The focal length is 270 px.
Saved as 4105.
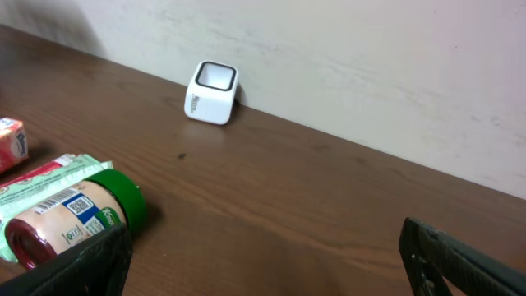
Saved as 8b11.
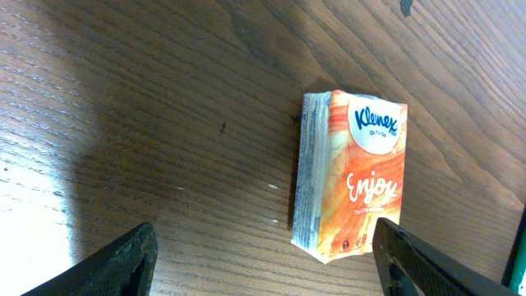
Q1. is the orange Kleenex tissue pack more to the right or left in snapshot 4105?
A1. left

